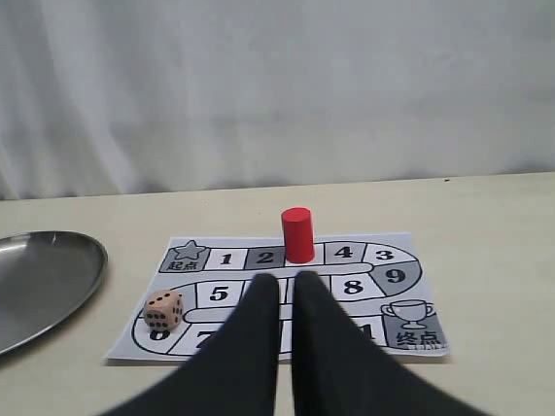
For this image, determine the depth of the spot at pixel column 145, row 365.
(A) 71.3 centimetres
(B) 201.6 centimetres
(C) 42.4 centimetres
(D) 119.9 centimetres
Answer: C
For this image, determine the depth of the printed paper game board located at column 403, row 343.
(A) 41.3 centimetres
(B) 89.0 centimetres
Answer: A
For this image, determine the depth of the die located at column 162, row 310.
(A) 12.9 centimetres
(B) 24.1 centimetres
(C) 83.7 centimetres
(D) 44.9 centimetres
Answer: D
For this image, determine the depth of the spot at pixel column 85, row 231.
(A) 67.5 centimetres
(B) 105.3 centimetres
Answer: A
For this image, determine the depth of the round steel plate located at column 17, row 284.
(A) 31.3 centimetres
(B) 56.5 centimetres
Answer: B
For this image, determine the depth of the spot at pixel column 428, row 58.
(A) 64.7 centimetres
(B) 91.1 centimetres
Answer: A
